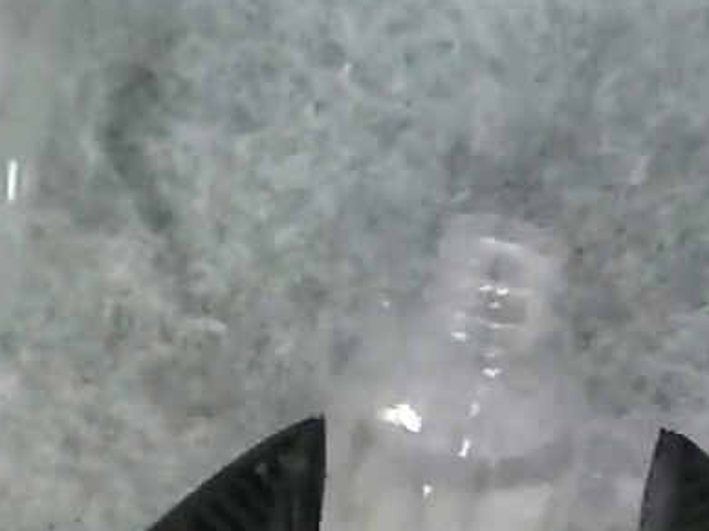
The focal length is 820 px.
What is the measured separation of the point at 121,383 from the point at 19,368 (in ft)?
0.060

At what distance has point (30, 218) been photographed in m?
0.147

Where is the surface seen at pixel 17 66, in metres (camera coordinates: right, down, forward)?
(-0.053, -0.031, 0.139)

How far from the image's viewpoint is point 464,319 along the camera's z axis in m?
0.148

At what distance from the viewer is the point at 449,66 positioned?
0.135 m

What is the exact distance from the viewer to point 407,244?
0.145 meters

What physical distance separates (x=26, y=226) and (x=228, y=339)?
39 millimetres

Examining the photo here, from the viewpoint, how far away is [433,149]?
0.456 feet

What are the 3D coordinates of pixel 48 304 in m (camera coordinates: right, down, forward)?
(-0.054, 0.007, 0.152)

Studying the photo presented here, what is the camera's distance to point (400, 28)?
134mm

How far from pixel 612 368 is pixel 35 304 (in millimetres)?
105

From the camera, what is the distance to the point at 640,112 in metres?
0.135

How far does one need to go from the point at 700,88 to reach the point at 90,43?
0.322ft

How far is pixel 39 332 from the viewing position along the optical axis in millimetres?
153

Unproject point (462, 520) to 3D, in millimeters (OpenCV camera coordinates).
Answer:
(20, 48, 151)

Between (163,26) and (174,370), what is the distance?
6.0cm

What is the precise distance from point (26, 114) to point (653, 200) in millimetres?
105

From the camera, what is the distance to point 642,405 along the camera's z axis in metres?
0.152
